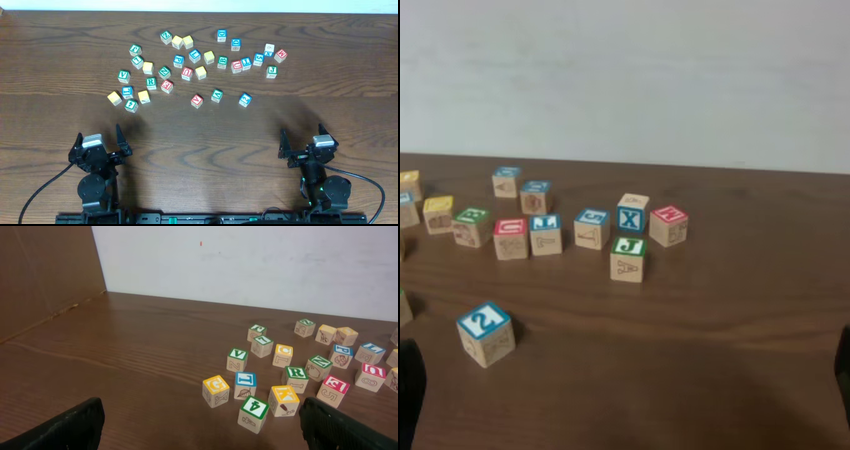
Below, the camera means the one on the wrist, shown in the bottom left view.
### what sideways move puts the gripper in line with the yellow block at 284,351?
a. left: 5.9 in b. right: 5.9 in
b

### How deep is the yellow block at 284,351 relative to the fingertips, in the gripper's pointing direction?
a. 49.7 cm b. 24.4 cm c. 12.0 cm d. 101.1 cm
b

